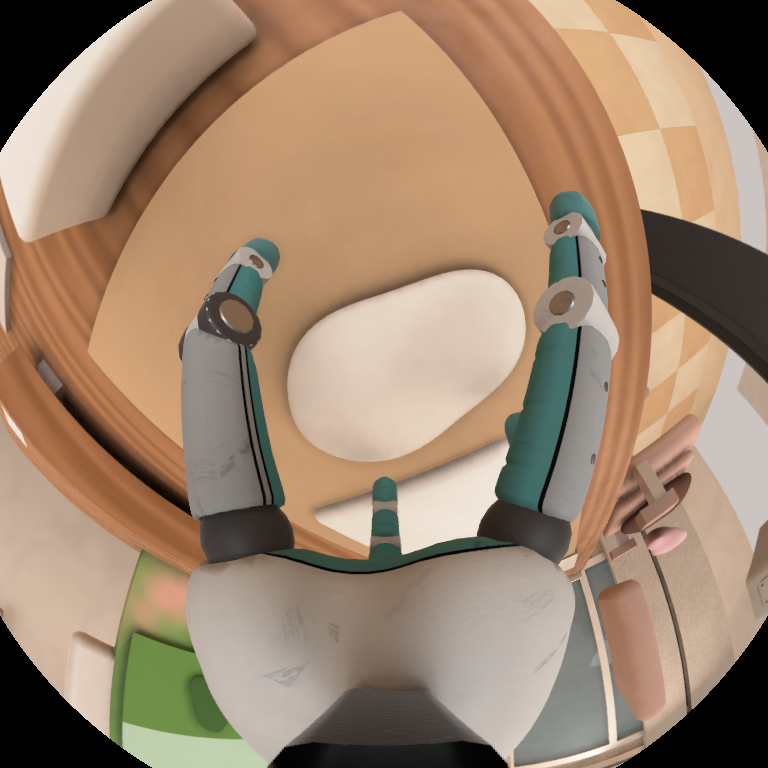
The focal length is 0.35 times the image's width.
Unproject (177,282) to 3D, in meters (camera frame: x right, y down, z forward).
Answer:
(-0.141, -0.069, 0.138)

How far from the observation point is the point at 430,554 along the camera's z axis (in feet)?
0.11

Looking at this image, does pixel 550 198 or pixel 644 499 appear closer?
pixel 550 198

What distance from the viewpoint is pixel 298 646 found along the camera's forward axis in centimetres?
2.3

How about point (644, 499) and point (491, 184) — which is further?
point (644, 499)

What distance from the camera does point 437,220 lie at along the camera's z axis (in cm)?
12.7

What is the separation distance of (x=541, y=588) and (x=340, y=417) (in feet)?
0.52

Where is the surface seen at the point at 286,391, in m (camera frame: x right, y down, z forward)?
(-0.073, 0.006, 0.195)

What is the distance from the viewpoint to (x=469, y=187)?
0.377 feet

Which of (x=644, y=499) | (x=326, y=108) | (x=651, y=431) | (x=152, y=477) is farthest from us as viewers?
(x=651, y=431)

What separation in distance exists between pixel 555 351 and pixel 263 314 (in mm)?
162

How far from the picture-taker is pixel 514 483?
4.1cm

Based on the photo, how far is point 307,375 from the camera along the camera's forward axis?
0.16 meters

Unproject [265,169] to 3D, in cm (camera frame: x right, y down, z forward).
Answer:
(-6.5, -11.7, 10.5)

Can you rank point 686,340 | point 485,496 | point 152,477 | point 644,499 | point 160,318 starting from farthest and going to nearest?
point 686,340, point 644,499, point 152,477, point 485,496, point 160,318

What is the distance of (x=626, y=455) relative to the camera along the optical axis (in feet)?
0.99

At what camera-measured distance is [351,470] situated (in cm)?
25.3

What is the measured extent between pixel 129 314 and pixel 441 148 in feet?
0.82

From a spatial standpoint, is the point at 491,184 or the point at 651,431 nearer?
the point at 491,184

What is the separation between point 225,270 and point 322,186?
8.4 cm

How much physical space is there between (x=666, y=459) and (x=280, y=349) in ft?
4.62

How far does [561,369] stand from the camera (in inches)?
1.74

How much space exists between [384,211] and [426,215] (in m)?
0.02
